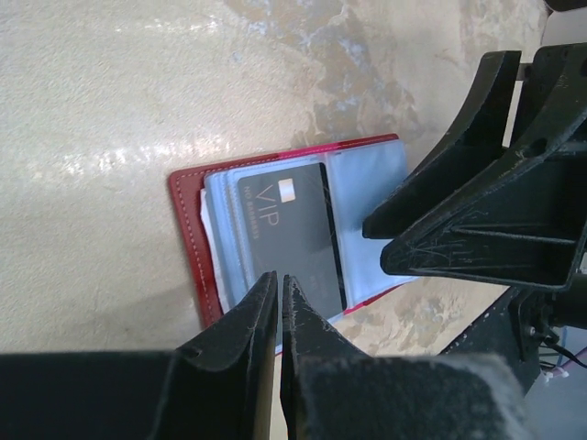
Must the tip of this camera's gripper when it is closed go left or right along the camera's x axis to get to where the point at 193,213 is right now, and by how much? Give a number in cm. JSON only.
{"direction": "left", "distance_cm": 4.0}

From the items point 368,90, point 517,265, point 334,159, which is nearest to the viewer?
point 517,265

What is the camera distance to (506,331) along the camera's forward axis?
14.34 inches

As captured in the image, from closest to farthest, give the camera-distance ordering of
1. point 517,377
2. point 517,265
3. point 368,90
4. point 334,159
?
1. point 517,265
2. point 334,159
3. point 368,90
4. point 517,377

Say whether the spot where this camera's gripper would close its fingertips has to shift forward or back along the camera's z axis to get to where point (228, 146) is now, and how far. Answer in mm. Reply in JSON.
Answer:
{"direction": "forward", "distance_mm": 25}

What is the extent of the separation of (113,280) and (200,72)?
0.326ft

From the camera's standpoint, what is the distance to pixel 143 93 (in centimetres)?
14.9

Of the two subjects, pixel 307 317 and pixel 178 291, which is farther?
pixel 178 291

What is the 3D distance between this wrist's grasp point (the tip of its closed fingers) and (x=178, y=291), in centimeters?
4.8

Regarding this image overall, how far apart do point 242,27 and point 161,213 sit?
10.0 centimetres

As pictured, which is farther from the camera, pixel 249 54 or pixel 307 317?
pixel 249 54

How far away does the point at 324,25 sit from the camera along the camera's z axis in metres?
0.209

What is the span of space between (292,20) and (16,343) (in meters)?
0.194

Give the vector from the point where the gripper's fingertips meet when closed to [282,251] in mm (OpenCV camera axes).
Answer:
(0, -10, 31)

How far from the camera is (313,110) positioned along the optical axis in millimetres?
205

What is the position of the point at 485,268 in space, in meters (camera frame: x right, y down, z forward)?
(0.089, 0.021, 0.169)

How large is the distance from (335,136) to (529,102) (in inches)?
4.01

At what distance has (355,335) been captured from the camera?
0.232 metres

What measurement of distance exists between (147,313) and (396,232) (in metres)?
0.136

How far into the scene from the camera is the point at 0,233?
0.400ft

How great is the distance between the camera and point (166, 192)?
0.512 ft

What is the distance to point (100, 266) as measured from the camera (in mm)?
141

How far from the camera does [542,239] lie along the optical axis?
0.153m

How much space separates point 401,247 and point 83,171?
136 mm

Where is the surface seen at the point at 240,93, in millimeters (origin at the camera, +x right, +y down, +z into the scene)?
(-29, -64, 177)

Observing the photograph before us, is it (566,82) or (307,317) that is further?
(566,82)

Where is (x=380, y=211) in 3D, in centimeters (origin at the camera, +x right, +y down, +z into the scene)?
(4.5, -0.7, 19.9)
